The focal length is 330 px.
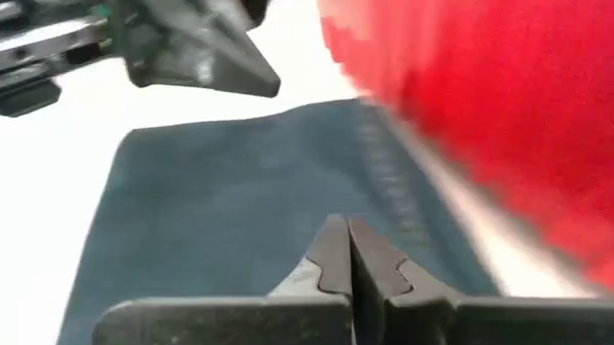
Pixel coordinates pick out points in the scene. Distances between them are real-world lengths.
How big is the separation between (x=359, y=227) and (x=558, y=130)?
155mm

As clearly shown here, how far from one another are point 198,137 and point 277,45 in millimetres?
195

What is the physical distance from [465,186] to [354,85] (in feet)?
0.59

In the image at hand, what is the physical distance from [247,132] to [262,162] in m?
0.05

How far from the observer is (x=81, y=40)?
155 mm

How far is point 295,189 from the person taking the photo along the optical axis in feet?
1.01

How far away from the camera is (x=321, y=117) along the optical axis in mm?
358

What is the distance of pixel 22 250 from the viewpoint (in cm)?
31.4

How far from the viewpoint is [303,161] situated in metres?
0.33

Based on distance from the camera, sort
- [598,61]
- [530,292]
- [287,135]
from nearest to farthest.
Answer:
[598,61] → [530,292] → [287,135]

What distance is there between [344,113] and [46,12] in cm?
26.4

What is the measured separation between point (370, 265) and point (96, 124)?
450 mm

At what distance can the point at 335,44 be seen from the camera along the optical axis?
1.330 feet

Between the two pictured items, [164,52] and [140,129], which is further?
[140,129]

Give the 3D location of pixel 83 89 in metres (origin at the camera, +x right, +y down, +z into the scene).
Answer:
(-0.313, -0.116, 0.466)

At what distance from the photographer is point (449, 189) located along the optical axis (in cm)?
28.5

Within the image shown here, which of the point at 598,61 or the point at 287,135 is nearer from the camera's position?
the point at 598,61

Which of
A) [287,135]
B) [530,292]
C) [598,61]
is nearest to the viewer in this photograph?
[598,61]

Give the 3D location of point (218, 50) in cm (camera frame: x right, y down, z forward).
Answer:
(-4.5, -6.2, 16.9)

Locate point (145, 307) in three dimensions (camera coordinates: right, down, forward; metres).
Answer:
(-0.017, 0.015, 0.035)

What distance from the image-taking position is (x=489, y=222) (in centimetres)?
26.1

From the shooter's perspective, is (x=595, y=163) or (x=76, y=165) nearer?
(x=595, y=163)

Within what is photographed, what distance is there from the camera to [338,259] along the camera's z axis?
7.3 cm
